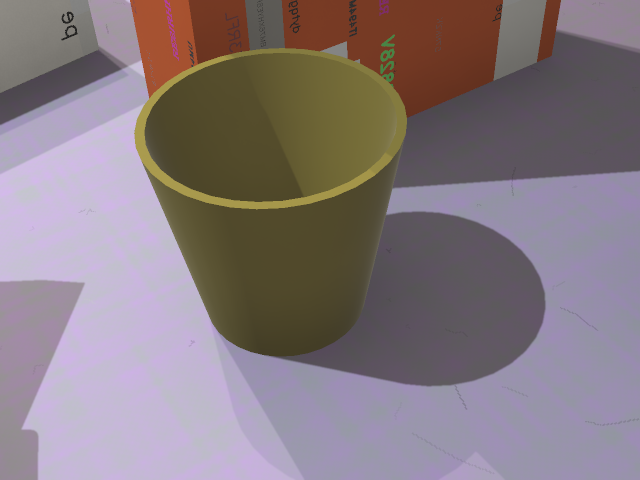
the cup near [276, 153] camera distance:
314 mm
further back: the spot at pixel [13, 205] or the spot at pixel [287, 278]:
the spot at pixel [13, 205]
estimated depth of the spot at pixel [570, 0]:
468 mm
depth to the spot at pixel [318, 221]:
245 mm
